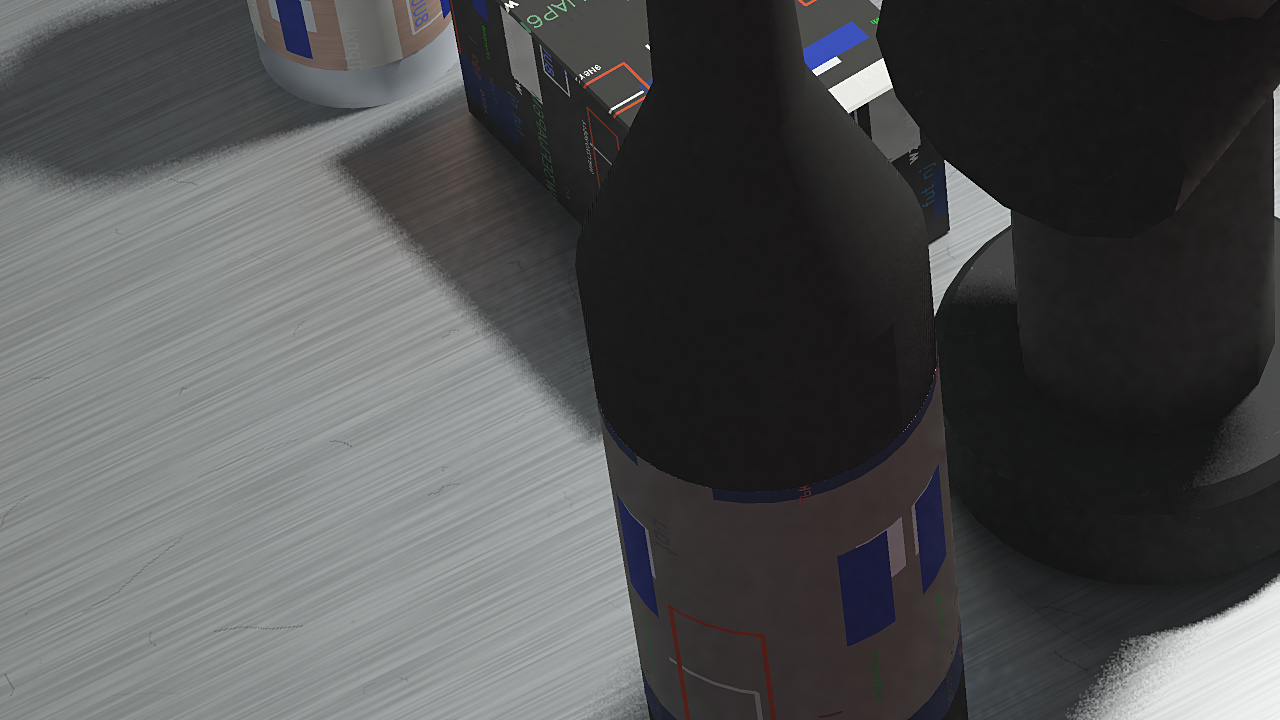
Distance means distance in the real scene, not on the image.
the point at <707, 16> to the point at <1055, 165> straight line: 0.16 metres
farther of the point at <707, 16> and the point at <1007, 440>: the point at <1007, 440>
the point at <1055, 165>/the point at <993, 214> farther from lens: the point at <993, 214>
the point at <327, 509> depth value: 1.27 metres
